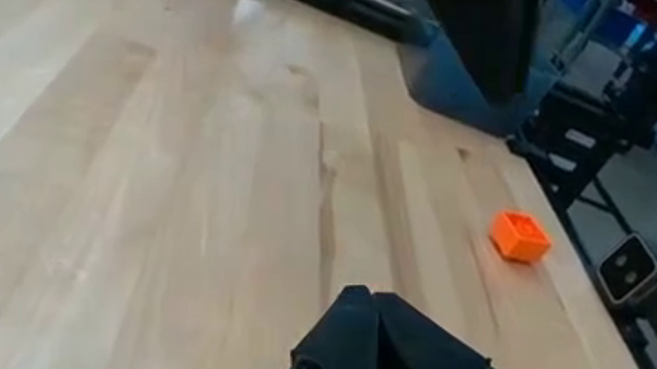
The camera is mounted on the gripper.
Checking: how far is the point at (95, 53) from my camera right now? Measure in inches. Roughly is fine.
Maybe 17 in.
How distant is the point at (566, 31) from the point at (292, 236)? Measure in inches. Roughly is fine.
Somewhere around 157 in.
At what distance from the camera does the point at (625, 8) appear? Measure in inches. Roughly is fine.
Roughly 148 in from the viewpoint.
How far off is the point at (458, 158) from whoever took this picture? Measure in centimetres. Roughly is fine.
That's 56 cm.
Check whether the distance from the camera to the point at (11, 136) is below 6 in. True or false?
false
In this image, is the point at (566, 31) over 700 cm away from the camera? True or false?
false
